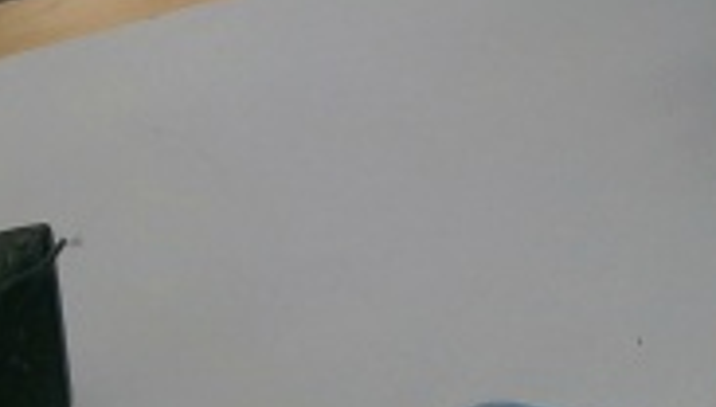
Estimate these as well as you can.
- Could you estimate how far the point at (244, 217) is from the camera (centimetres)? Round it. Digits only.
= 36
- What is the distance between the camera and the point at (698, 170) (centimetres)? Round it. Digits only.
= 41
- What's the front-to-back distance from the point at (174, 315) to the point at (119, 193), relative to the camera (centimetres)? Round it. Digits only.
= 5
- I need to know which is nearer the camera, the point at (91, 5) or the point at (33, 135).
= point at (33, 135)
- From the point at (91, 5), how far is the point at (119, 193) (centimetres)? Round it. Digits only.
= 20
- Is the camera more than 20 cm away from the point at (483, 311)?
= Yep
- Compute the norm of the vector from the point at (698, 170) to the point at (244, 217). (Unit: centimetres) Round it. Digits only.
= 22
